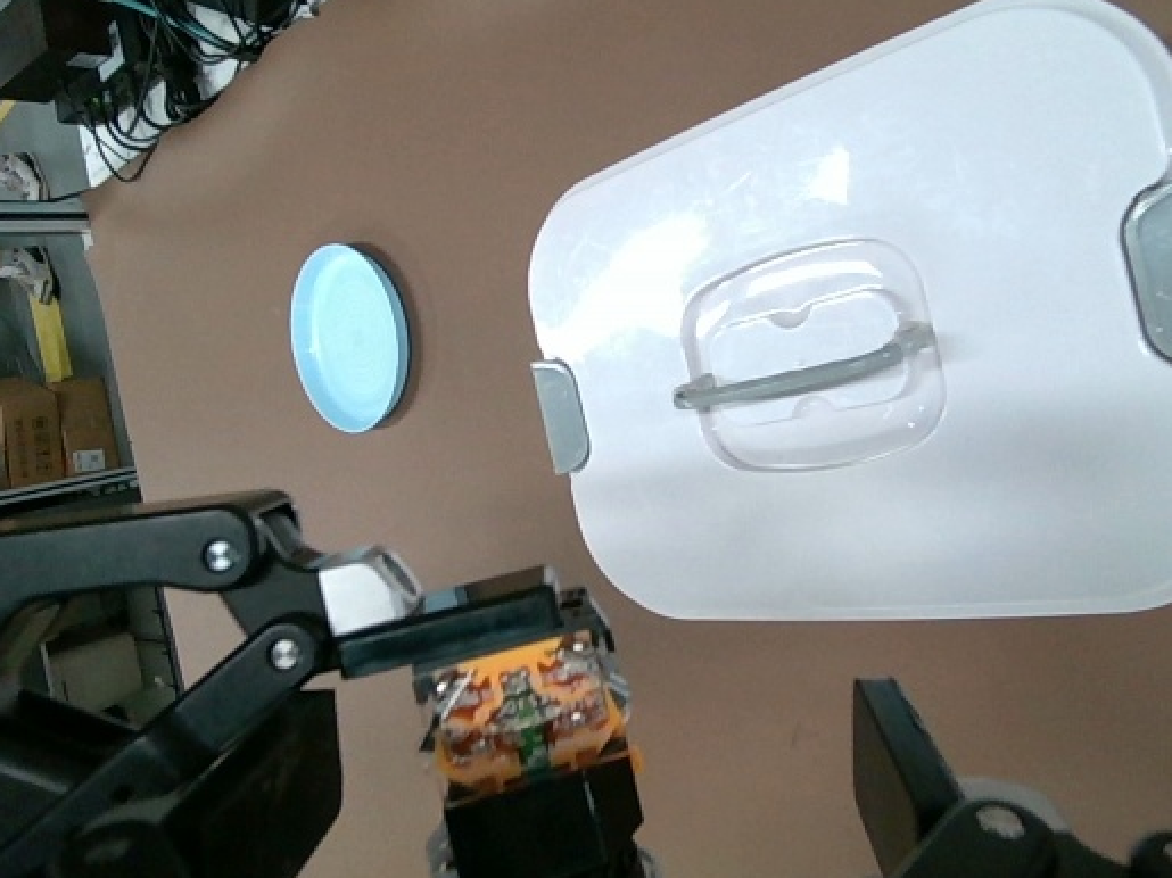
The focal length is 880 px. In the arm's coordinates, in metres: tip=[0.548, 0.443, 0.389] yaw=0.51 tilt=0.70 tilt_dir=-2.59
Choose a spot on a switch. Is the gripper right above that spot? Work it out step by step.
Switch: pixel (529, 706)
Spot straight below the gripper: (593, 697)
Offset right in the image ≈ -0.009 m
Offset up in the image ≈ -0.001 m
Image right, in the arm's axes = (cos(yaw), sin(yaw)) = (cos(0.51), sin(0.51)) = (0.873, 0.488)
Image up, in the arm's axes = (-sin(yaw), cos(yaw)) = (-0.488, 0.873)
Move = offset right × image right + offset up × image up = -0.009 × (0.873, 0.488) + (-0.001) × (-0.488, 0.873) = (-0.007, -0.005) m
Target = tip + move = (0.548, 0.443) + (-0.007, -0.005) = (0.541, 0.438) m
Length of the move = √((-0.007)² + (-0.005)²) = 0.009 m
Lined up (within 0.02 m)? 0.009 < 0.02, so yes
